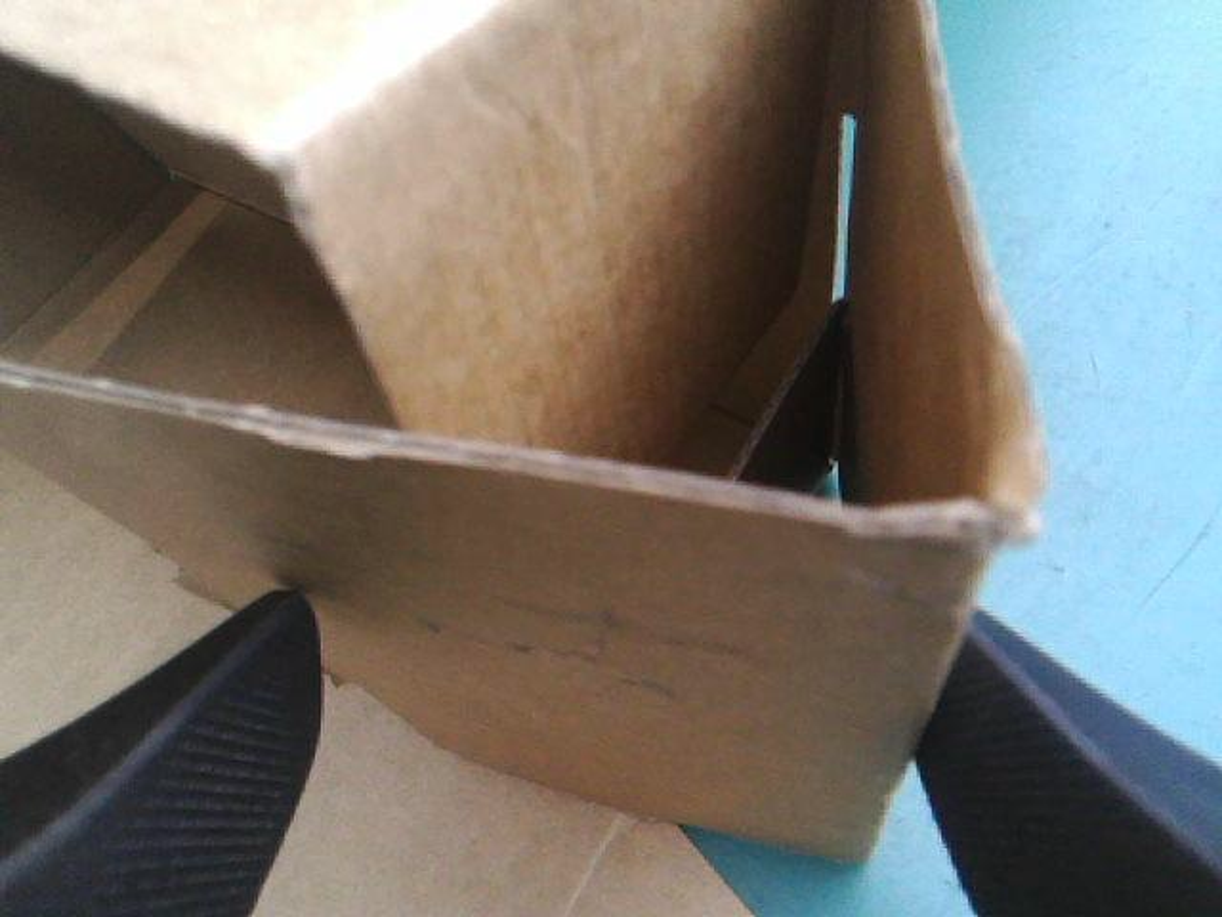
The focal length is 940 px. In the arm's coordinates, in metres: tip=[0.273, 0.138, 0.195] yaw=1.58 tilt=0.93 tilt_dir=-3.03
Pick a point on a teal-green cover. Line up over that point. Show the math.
Teal-green cover: at (1127, 230)
Going straight down, the gripper lands at: (618, 661)
Offset right in the image ≈ 0.142 m
Offset up in the image ≈ 0.168 m
Image right, in the arm's axes = (cos(yaw), sin(yaw)) = (cos(1.58), sin(1.58)) = (-0.009, 1.000)
Image up, in the arm's axes = (-sin(yaw), cos(yaw)) = (-1.000, -0.009)
Move = offset right · image right + offset up · image up = 0.142 · (-0.009, 1.000) + 0.168 · (-1.000, -0.009) = (-0.169, 0.140) m
Goal = tip + move = (0.273, 0.138) + (-0.169, 0.140) = (0.104, 0.278) m
Distance to move = √((-0.169)² + 0.140²) = 0.219 m
Lined up before the move (within 0.02 m)? 0.219 ≥ 0.02, so no
